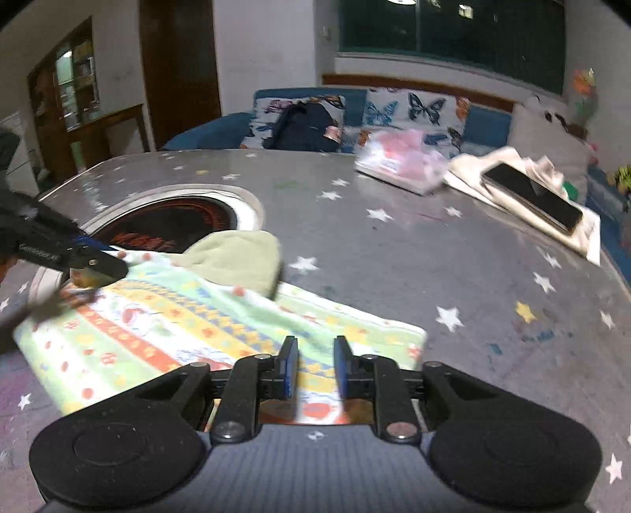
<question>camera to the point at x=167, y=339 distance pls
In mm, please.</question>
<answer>157</answer>
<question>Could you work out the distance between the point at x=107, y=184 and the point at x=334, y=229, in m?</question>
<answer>0.512</answer>
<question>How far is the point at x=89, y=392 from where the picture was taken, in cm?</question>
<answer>12.0</answer>
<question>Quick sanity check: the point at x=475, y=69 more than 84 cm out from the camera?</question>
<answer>yep</answer>
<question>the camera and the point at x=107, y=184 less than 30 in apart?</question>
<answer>yep</answer>
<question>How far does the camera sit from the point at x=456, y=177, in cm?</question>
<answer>40.2</answer>
